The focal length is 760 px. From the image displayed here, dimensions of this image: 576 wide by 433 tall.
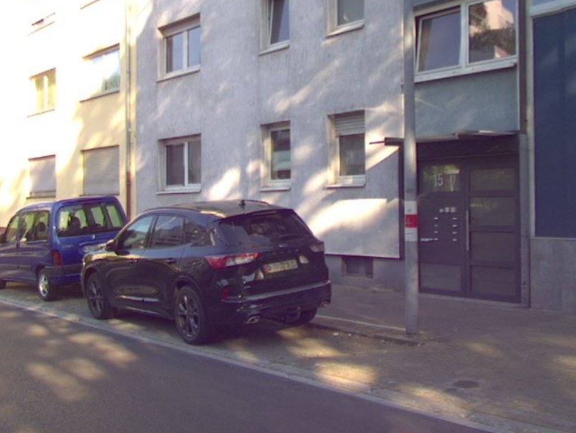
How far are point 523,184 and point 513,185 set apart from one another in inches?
7.1

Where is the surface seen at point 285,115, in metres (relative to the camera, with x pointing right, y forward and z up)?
(-0.05, 15.10, 1.95)

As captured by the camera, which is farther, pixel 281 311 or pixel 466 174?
pixel 466 174

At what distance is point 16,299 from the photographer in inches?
554

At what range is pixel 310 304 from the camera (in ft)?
29.4

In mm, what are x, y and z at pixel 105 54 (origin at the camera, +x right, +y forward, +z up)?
(-5250, 21328, 4511)

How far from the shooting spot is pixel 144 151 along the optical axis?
19285mm

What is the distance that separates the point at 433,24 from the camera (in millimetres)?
13003

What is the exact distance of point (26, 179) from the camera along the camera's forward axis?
25.6m

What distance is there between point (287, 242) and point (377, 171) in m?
4.61

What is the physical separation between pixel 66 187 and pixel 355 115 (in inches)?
484

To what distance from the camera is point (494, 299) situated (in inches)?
467

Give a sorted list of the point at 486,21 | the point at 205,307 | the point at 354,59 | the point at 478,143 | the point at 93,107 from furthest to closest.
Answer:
the point at 93,107, the point at 486,21, the point at 354,59, the point at 478,143, the point at 205,307

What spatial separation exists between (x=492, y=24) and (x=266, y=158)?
508cm

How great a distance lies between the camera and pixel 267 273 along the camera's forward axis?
29.0 ft

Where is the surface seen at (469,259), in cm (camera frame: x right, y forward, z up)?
(283, 1214, -64)

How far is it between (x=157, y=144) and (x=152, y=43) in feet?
8.27

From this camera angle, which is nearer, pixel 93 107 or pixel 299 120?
pixel 299 120

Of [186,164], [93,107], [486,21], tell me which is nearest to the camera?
[486,21]

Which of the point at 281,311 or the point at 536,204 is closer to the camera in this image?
the point at 281,311

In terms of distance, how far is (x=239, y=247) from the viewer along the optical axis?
8.67 m

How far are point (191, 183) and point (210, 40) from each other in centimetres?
341

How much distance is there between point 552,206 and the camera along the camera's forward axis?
10869mm
